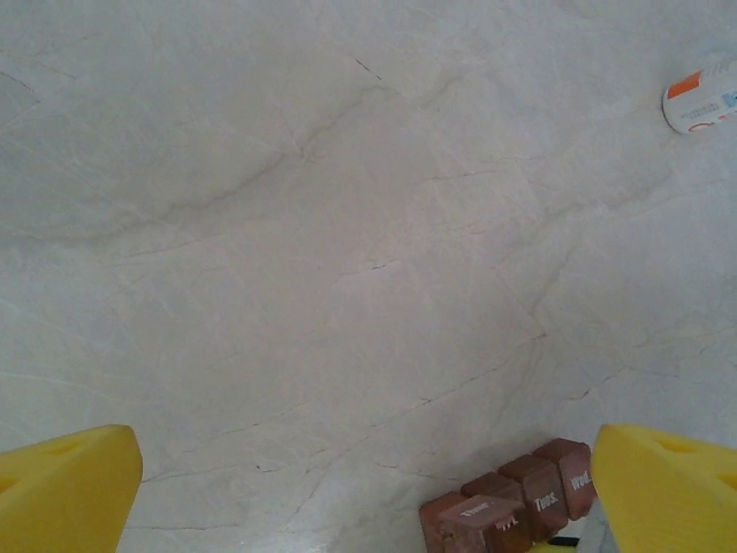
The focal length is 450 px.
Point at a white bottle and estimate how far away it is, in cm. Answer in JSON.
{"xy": [697, 103], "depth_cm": 35.1}
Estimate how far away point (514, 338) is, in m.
0.28
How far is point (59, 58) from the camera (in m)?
0.19
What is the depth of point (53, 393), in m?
0.18
